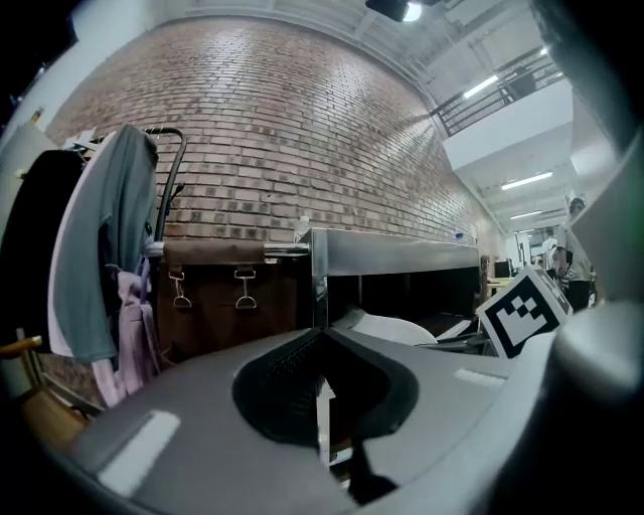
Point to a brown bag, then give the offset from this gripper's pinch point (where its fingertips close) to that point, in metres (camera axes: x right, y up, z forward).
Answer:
(226,303), offset (-0.153, -0.019, 0.094)

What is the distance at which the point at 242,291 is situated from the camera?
212mm

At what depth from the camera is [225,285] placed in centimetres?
20.3

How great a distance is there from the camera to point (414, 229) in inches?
42.06

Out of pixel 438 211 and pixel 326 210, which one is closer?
pixel 326 210

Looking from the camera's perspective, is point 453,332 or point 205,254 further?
point 453,332

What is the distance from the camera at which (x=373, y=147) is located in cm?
99.6

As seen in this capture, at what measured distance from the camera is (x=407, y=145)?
1226 mm

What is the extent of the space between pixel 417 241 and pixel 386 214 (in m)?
0.715

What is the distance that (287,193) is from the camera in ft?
2.272

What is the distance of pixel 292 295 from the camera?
0.248m

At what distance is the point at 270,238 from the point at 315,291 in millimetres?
491

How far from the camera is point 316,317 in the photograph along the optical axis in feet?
0.725

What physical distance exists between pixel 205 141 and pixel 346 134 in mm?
882

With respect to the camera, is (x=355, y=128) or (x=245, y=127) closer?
(x=245, y=127)

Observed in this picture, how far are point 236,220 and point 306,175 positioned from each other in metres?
0.419

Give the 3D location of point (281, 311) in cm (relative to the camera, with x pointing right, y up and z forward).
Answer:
(-6.8, -9.2, 23.7)

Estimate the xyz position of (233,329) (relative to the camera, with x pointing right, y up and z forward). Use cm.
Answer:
(-13.9, -11.7, 20.6)

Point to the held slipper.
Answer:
(387,327)
